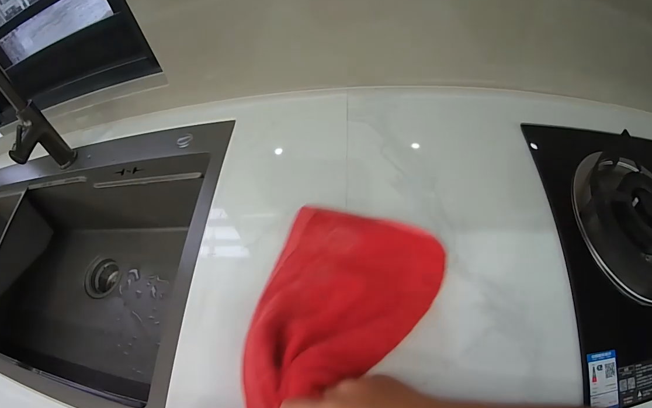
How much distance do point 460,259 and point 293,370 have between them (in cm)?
21.5

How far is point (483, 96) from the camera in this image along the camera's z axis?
1.728 ft

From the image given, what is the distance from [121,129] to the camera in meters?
0.609

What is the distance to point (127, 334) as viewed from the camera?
61.1cm

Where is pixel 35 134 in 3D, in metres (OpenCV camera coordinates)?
(-0.520, -0.143, 0.485)

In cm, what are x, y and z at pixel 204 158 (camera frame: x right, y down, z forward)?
(-18.8, -7.3, 53.4)

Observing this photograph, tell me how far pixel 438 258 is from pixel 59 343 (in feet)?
2.675

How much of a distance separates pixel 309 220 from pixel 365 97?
248mm

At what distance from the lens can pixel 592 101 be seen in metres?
0.516

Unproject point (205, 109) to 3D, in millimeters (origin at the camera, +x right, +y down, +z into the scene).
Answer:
(-206, -169, 592)

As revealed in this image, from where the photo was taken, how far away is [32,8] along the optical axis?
46.8 centimetres

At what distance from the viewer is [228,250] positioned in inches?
16.45

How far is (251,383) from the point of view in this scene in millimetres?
286

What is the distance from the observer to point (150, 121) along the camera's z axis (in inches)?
23.79

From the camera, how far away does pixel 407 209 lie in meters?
0.420
